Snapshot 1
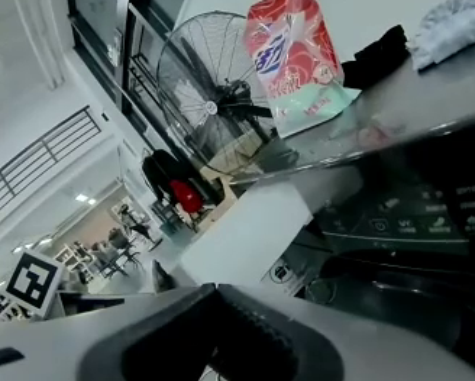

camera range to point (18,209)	11.8 feet.
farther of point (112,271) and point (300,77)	Point (112,271).
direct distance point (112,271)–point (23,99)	15.5 feet.
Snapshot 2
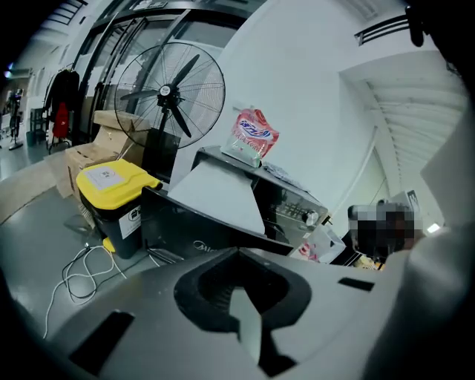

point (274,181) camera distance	1.2 feet.
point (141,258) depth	1.9 feet.
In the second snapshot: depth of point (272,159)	3.5 feet.
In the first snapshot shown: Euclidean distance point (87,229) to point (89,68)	12.2 feet.
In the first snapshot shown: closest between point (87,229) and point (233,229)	Point (233,229).
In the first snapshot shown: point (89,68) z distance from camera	12.2 feet.
